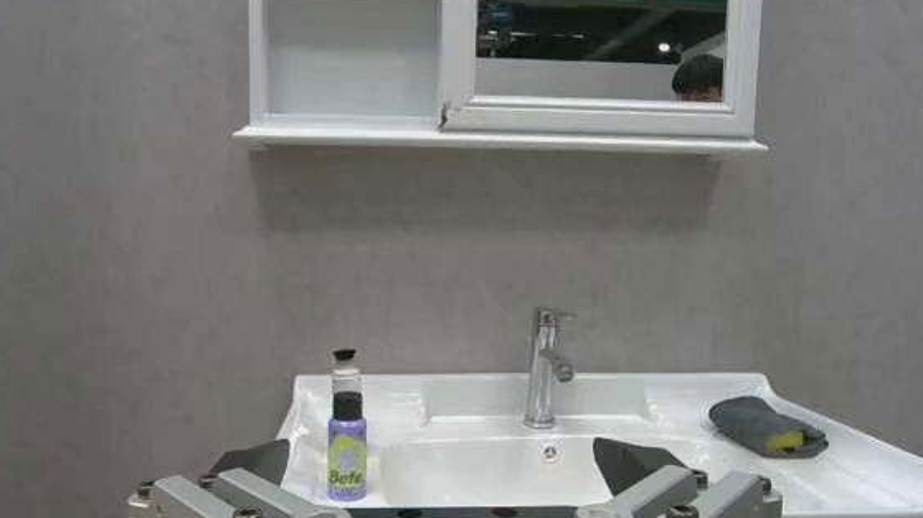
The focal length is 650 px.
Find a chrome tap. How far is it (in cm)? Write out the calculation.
Position in the image: (547, 360)
Opposite edges: (546, 427), (556, 309)
Apparent size = √((556 - 546)² + (427 - 309)²) = 118 px
True size ≈ 19.4 cm
Distance from the camera = focal length · true size / apparent size = 650 · 19.4 / 118 = 106.9 cm
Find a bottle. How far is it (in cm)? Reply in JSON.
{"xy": [345, 424], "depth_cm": 73.7}
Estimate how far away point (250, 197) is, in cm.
104.5
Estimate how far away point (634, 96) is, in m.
1.00
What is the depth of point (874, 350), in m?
1.16
